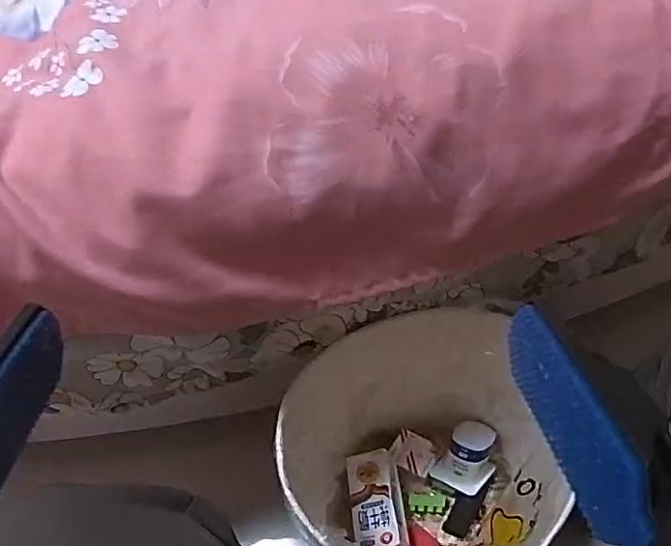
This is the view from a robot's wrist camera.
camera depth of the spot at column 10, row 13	0.42 m
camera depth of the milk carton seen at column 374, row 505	0.61 m
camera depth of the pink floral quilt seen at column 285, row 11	0.36 m
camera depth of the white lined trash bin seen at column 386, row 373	0.58 m
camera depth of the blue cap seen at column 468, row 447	0.63 m
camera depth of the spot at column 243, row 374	0.50 m
